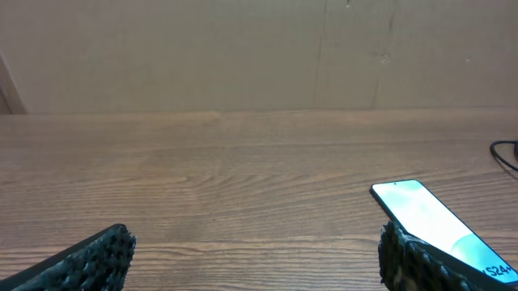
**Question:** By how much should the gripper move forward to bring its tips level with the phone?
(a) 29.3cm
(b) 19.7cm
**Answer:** (b)

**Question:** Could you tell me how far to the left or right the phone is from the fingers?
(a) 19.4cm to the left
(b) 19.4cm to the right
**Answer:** (b)

